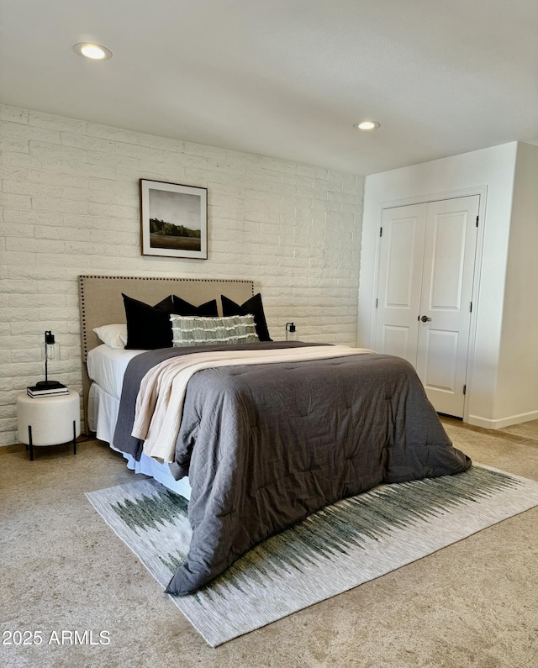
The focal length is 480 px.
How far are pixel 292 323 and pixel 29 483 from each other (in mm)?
2804

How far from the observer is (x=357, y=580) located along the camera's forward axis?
1.87 meters

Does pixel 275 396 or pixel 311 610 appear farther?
pixel 275 396

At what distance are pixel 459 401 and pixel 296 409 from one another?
2.59 m

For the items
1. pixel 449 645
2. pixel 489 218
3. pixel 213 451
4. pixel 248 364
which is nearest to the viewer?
pixel 449 645

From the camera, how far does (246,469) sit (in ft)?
6.82

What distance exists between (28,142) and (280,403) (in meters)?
2.66

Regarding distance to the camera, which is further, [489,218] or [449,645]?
[489,218]

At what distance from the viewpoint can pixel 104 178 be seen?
3672 mm

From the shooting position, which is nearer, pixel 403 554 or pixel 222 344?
pixel 403 554

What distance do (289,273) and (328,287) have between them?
0.54m

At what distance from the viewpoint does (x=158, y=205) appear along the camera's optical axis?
3.92 m

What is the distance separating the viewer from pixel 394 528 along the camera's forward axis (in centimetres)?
228

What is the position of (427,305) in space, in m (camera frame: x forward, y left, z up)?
(4.59, -1.53, 0.28)

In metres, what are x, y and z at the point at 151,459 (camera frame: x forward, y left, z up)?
(2.71, 0.67, -0.72)

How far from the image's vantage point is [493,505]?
2.55 m

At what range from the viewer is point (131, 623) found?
161 cm

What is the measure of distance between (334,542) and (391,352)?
3099 mm

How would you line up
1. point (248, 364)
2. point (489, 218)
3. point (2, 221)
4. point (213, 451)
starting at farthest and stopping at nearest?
point (489, 218) > point (2, 221) > point (248, 364) > point (213, 451)

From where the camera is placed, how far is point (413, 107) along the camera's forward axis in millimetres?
3176

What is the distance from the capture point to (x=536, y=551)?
6.95 ft

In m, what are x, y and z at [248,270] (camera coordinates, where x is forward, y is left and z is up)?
(4.51, 0.20, 0.60)

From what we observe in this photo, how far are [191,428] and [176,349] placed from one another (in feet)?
2.93
